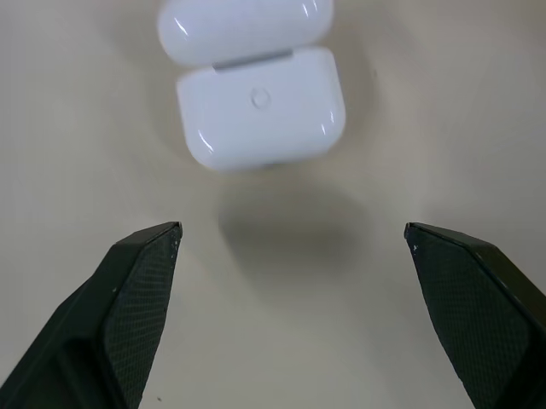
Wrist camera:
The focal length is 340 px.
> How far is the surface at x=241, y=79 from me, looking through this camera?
9.0 cm
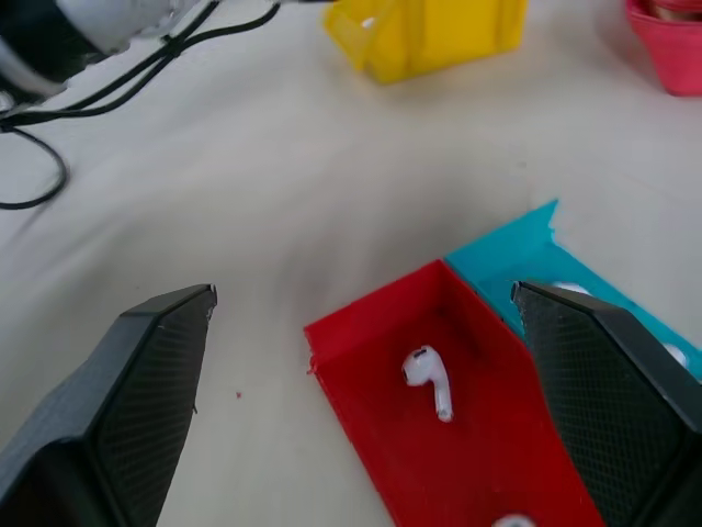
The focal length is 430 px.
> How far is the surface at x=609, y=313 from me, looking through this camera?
7.4 cm
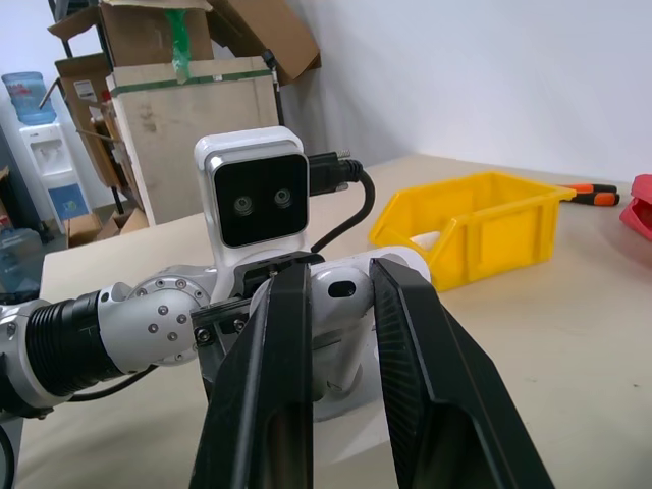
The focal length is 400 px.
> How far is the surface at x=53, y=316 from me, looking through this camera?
22.7 cm
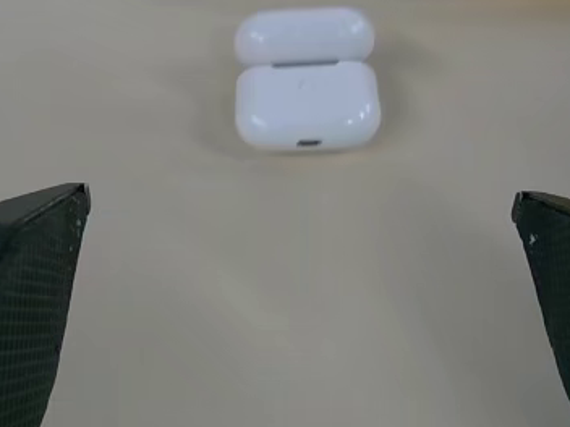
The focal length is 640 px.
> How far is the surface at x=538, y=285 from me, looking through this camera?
9.9 cm
